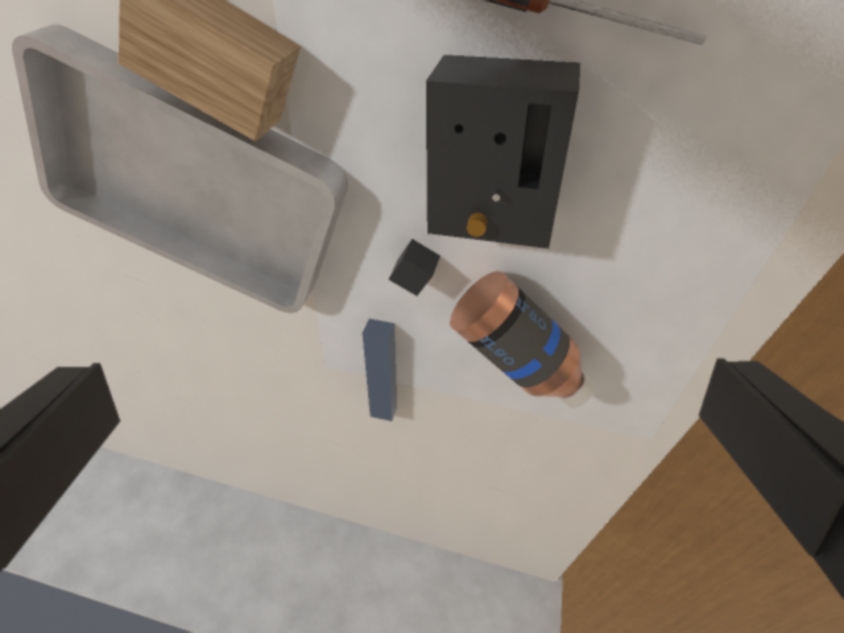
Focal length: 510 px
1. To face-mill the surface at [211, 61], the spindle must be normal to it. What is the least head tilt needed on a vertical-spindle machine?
0°.
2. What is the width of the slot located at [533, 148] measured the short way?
12 mm.
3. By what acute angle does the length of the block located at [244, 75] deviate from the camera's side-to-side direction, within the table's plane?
26°.
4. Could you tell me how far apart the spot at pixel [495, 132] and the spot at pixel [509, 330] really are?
148 mm.
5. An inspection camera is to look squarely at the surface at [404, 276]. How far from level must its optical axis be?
90°.
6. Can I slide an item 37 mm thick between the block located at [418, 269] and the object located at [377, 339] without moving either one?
Yes.
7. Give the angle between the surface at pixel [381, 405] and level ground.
0°.
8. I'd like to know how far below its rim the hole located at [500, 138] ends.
9 mm.
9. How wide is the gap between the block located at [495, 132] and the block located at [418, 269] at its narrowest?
46 mm.
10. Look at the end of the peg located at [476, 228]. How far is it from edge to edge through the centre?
12 mm.
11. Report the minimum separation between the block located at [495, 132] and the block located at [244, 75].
94 mm.
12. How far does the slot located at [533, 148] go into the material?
23 mm.
